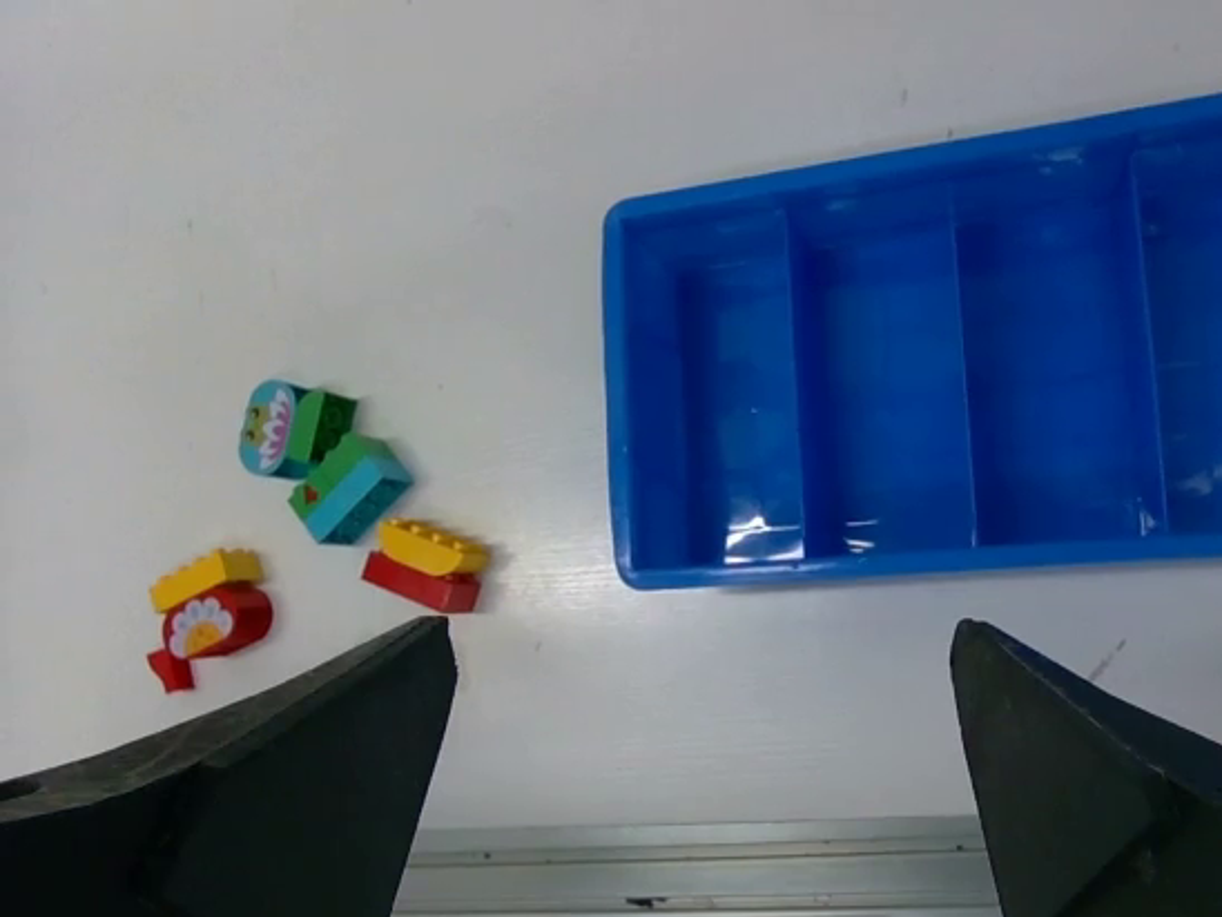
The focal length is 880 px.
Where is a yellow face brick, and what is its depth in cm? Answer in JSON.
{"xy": [418, 545], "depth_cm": 52.5}
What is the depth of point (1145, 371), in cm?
41.6
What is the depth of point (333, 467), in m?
0.546
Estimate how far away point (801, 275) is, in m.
0.470
